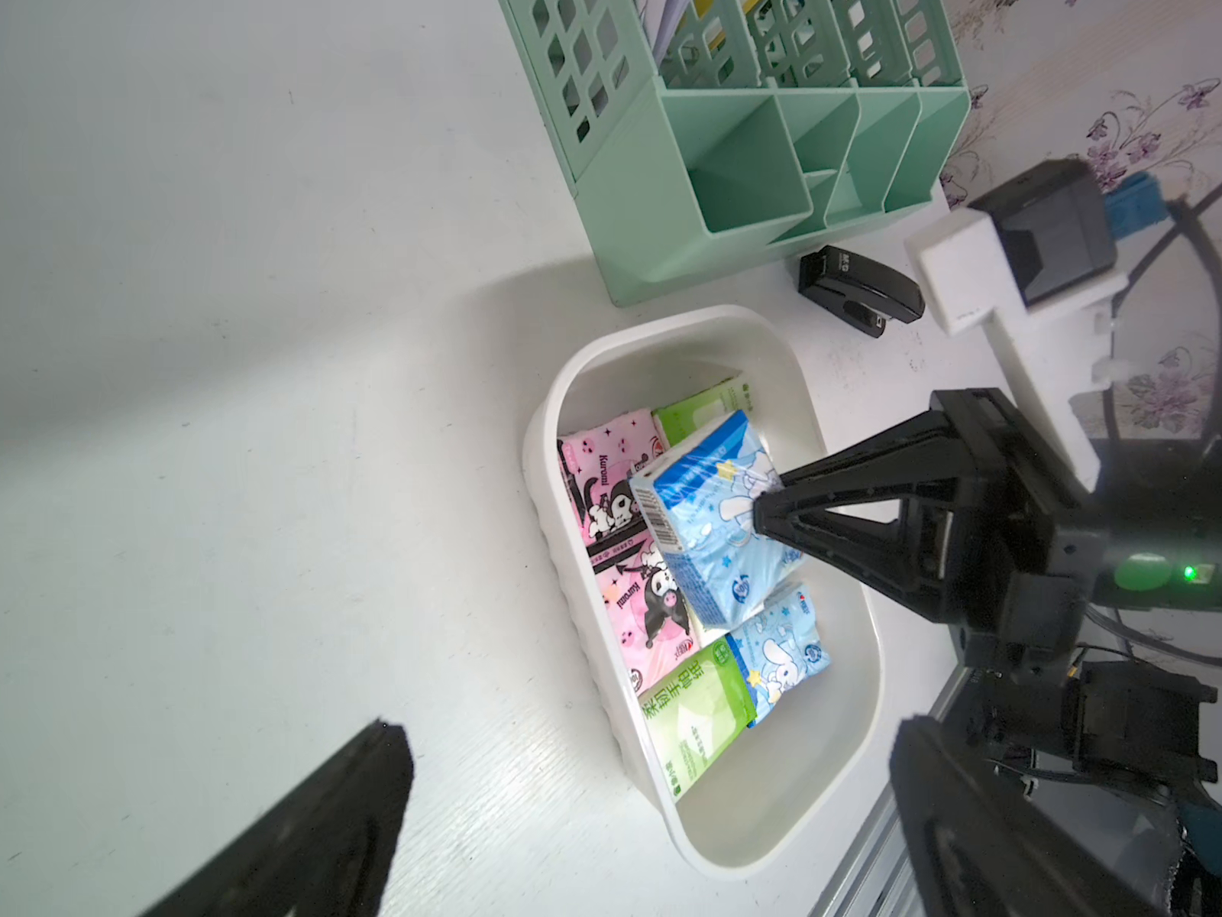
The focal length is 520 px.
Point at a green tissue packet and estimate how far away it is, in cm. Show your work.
Location: (696, 708)
Edges: (665, 677), (724, 749)
Apparent size = √((724 − 665)² + (749 − 677)²) = 93 px
True size ≈ 5.0 cm
Distance from the camera = focal length × true size / apparent size = 520 × 5.0 / 93 = 28.0 cm
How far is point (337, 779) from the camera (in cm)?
7.7
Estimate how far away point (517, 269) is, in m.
0.28
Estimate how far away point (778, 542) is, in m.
0.23
